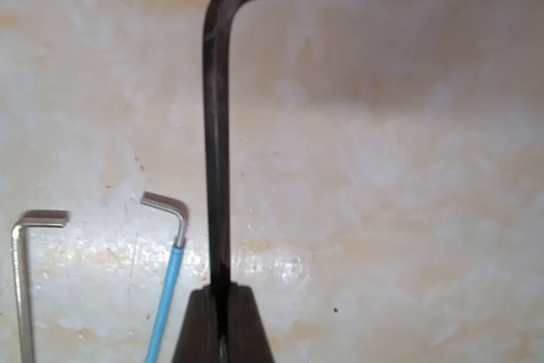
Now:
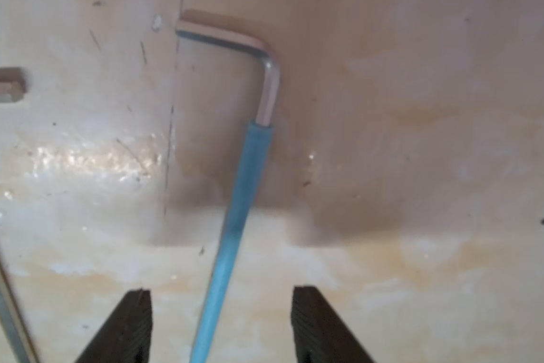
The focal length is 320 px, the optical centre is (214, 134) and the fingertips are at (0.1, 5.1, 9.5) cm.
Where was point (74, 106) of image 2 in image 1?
[90, 230]
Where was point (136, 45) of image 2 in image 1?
[123, 205]
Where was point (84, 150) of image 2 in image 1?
[90, 252]
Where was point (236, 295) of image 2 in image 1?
[166, 349]
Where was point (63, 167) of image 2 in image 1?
[78, 261]
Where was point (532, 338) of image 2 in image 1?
out of view
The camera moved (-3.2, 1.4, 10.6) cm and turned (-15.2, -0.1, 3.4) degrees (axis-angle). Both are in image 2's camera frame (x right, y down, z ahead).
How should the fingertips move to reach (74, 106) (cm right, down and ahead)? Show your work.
In image 1: (90, 230)
Lens distortion: small, but non-square pixels can throw off triangulation
Depth ~ 9.3 cm
Right of the camera = (x - centre x) * depth / focal length = (74 - 214) * 9.3 / 320 = -4.1 cm
Down from the camera = (y - centre y) * depth / focal length = (106 - 134) * 9.3 / 320 = -0.8 cm
Offset = (right, down, depth) - fingertips = (-4.1, -0.8, 9.3) - (0.1, 5.1, 9.5) = (-4.2, -5.9, -0.2) cm
If I closed now, would that point be between the fingertips? no
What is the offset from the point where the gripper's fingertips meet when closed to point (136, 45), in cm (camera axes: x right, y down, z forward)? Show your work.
In image 1: (123, 205)
Lens distortion: small, but non-square pixels can throw off triangulation
Depth ~ 8.6 cm
Right of the camera ~ -2.1 cm
Down from the camera ~ -2.2 cm
Offset = (right, down, depth) - fingertips = (-2.1, -2.2, 8.6) - (0.1, 5.1, 9.5) = (-2.2, -7.3, -0.9) cm
If I closed now, would that point be between the fingertips? no
